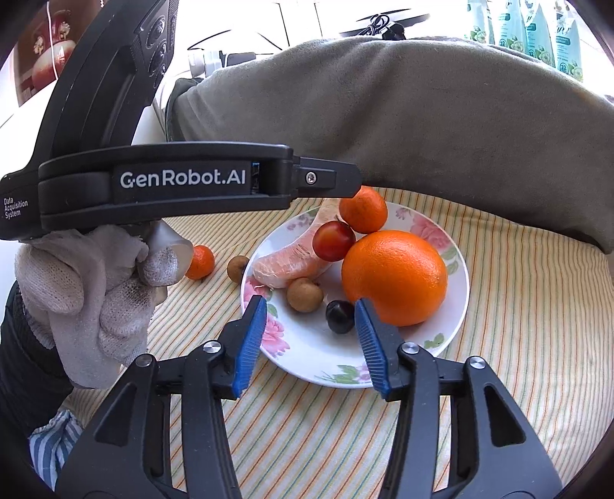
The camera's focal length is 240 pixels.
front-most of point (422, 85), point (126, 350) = point (126, 350)
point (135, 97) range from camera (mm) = 71
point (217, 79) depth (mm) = 258
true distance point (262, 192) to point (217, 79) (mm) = 314
